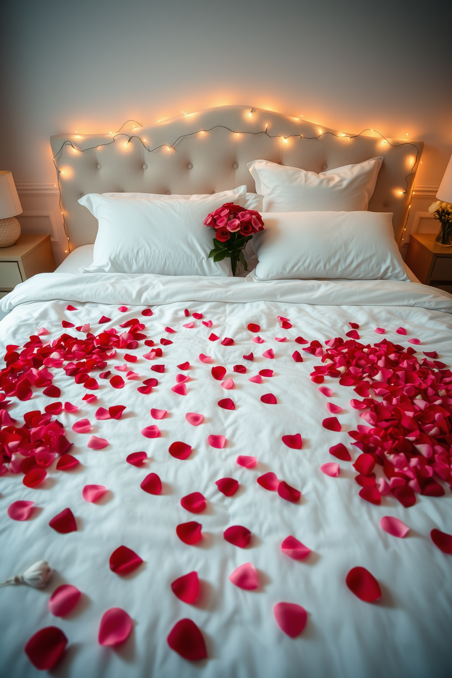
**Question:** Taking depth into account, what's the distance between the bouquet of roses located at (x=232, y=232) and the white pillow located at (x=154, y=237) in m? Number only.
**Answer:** 0.3

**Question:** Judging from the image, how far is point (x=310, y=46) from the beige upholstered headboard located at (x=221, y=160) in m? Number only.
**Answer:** 0.6

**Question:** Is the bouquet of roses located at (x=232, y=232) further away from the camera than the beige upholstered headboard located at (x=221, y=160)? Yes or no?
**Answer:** no

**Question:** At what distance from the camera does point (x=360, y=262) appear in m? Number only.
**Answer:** 1.8

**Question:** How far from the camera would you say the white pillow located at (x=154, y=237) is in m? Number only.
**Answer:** 1.8

